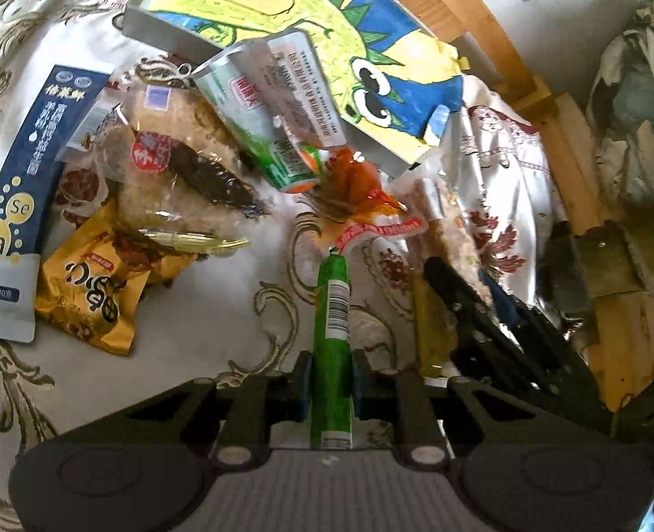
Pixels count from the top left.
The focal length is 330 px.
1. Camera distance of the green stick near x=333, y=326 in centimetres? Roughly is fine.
Around 15 centimetres
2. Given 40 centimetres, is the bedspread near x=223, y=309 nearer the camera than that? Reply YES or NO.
YES
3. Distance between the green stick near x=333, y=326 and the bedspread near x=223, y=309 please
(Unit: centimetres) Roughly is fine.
Around 7 centimetres
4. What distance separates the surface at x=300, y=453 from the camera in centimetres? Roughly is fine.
Around 6 centimetres
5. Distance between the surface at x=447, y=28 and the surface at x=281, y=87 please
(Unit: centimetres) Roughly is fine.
Around 40 centimetres
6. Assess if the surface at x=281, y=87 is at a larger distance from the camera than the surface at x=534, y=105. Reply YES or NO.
NO
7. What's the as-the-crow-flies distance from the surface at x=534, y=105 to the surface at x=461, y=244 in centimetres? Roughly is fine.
Around 52 centimetres
